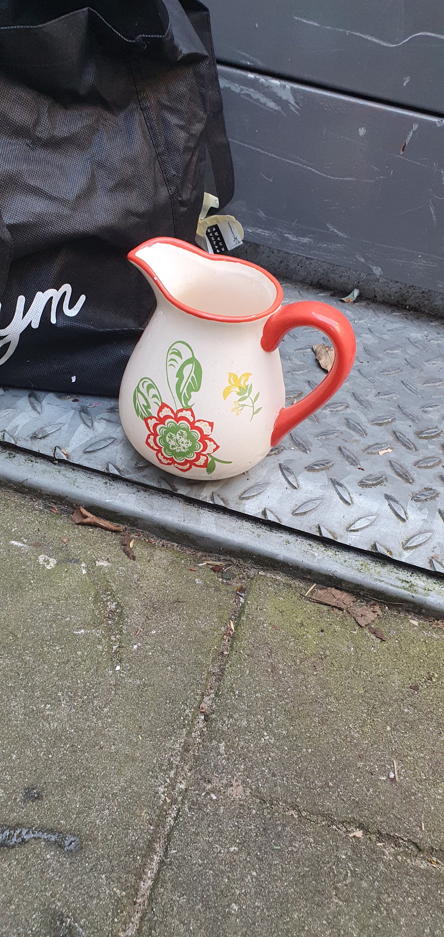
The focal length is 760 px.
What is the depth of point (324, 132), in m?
0.894
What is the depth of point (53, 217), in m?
0.635
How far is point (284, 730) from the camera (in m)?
0.570
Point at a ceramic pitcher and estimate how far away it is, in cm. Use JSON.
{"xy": [217, 361], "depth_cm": 61.1}
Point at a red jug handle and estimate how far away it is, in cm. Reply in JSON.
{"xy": [340, 363], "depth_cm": 60.2}
